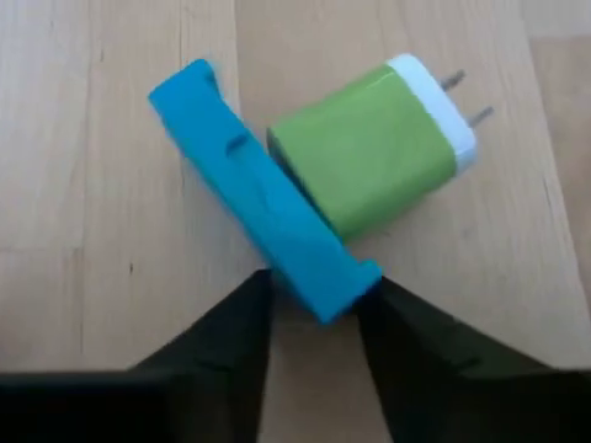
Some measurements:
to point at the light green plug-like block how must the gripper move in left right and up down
Approximately 0.9 centimeters to the right and 4.1 centimeters up.
